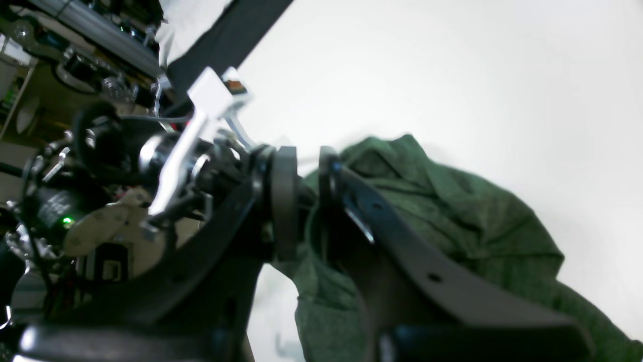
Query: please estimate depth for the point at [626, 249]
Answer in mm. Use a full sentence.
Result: In this image, the depth of the point at [626, 249] is roughly 133 millimetres.
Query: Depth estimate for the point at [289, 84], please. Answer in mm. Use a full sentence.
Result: The distance between the lens and the point at [289, 84] is 337 millimetres.
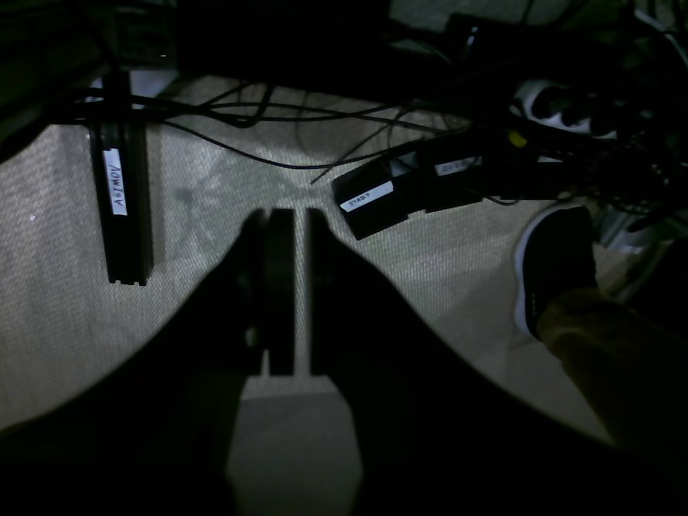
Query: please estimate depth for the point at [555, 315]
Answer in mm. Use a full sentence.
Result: In this image, the depth of the point at [555, 315] is roughly 660 millimetres.
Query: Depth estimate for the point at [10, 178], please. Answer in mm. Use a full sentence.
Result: The distance between the lens and the point at [10, 178] is 447 millimetres.
